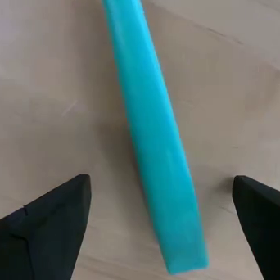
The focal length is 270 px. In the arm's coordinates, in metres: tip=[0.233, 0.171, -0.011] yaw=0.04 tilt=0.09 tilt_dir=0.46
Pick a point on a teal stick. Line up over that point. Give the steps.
Teal stick: pixel (154, 150)
Spot straight below the gripper: (166, 189)
Error right in the image ≈ -0.007 m
Error up in the image ≈ 0.021 m
Image right, in the arm's axes = (cos(yaw), sin(yaw)) = (cos(0.04), sin(0.04)) = (0.999, 0.040)
Image up, in the arm's axes = (-sin(yaw), cos(yaw)) = (-0.040, 0.999)
Move = error right × image right + error up × image up = -0.007 × (0.999, 0.040) + 0.021 × (-0.040, 0.999) = (-0.008, 0.021) m
Target = tip + move = (0.233, 0.171) + (-0.008, 0.021) = (0.225, 0.192) m
Length of the move = √((-0.008)² + 0.021²) = 0.022 m
Lined up before the move (within 0.02 m)? 0.022 ≥ 0.02, so no
